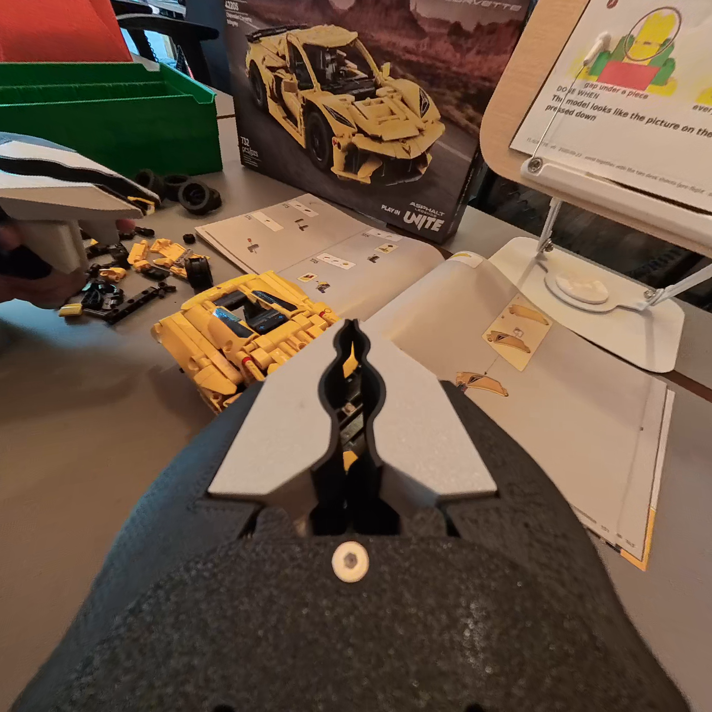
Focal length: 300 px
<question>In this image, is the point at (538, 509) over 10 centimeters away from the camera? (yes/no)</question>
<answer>no</answer>
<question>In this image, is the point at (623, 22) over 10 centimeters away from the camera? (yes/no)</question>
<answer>yes</answer>
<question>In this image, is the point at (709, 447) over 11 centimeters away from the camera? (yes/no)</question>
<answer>yes</answer>
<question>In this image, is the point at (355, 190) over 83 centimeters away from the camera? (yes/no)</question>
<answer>no</answer>
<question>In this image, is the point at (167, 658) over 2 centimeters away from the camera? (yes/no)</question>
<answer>yes</answer>
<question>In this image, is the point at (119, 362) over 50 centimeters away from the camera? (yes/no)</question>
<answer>no</answer>
